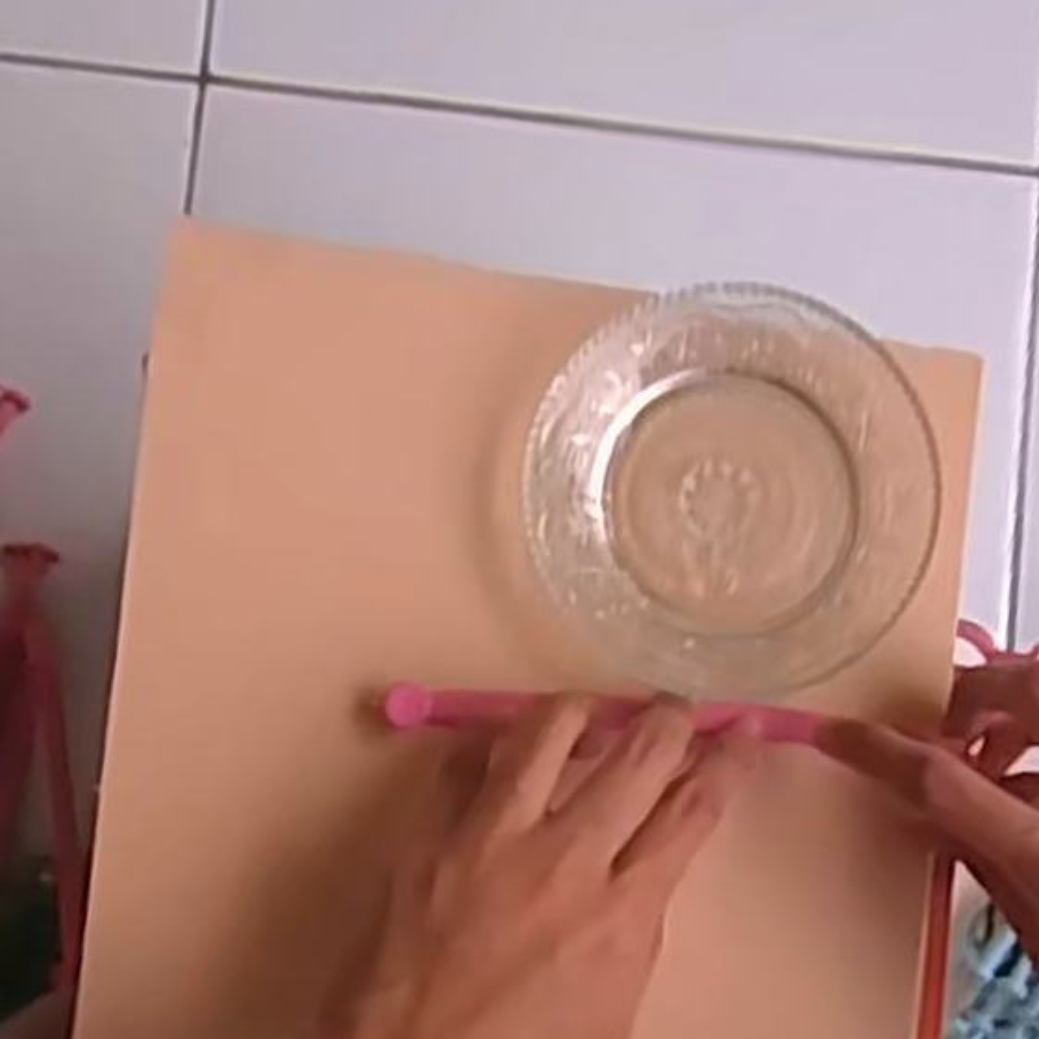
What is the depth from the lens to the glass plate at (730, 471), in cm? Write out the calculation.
Edge pixels: (520, 495), (943, 495)
True span across the line of sight ≈ 12.1 cm
Span in the image = 943 − 520 = 423 px
Focal length ≈ 1470 px
Distance = focal length × true span / span in the image = 1470 × 12.1 / 423 = 42.0 cm
